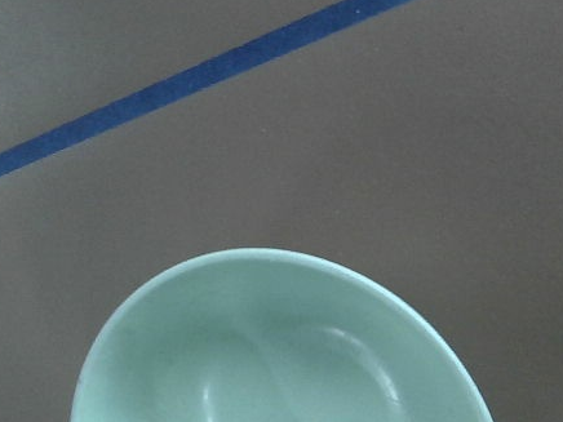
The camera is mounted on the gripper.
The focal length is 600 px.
how much deeper in the frame is the surface at [89, 248] than the surface at [151, 371]
0.047m
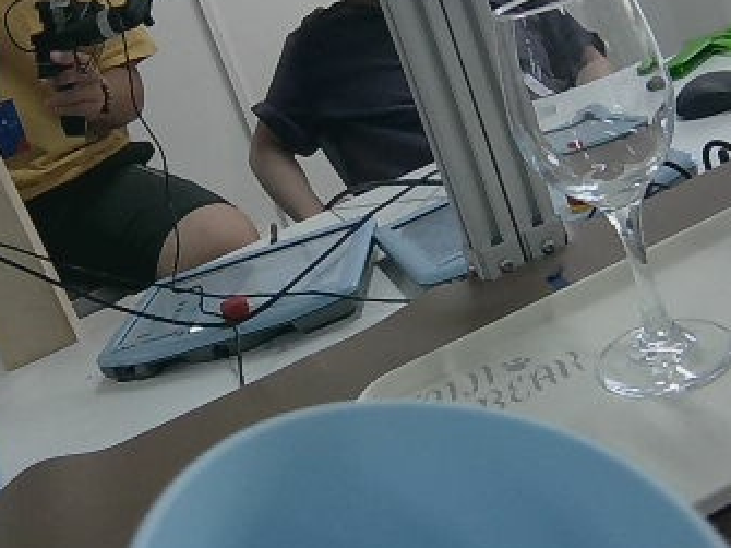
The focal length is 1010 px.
how much deeper in the frame is the surface at [372, 88] than the surface at [533, 31]
1.280m
